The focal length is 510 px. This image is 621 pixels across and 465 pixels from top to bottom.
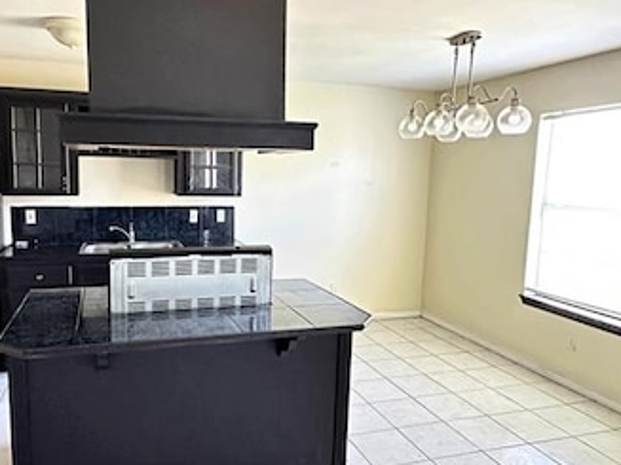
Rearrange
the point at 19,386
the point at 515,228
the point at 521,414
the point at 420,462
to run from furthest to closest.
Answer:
1. the point at 515,228
2. the point at 521,414
3. the point at 420,462
4. the point at 19,386

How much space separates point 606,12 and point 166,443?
302 centimetres

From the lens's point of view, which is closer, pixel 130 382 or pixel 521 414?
pixel 130 382

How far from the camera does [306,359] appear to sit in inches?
96.9

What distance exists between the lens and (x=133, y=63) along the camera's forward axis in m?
2.04

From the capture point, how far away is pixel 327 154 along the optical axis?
16.4 feet

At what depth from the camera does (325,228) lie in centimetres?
511

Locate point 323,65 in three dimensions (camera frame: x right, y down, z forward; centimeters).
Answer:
(8, -134, 414)

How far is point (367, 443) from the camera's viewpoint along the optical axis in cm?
296

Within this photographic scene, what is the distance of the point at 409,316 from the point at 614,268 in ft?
7.35

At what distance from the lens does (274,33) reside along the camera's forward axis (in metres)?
2.24

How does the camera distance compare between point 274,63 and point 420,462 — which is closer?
point 274,63

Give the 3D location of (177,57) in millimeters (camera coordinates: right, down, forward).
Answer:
(-563, -728, 2093)

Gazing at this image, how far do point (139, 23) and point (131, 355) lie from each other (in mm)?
1393

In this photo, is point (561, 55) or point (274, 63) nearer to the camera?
point (274, 63)

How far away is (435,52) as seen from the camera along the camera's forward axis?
12.0 ft

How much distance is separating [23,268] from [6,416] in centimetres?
106

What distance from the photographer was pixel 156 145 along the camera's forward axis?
205cm

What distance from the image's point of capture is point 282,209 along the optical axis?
4897mm

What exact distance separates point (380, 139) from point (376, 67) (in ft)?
3.66

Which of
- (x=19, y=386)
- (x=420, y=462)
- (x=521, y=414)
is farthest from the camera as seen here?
(x=521, y=414)

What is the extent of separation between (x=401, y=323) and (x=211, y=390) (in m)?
3.38

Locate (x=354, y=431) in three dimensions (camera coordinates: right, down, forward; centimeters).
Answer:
(24, 119, 307)
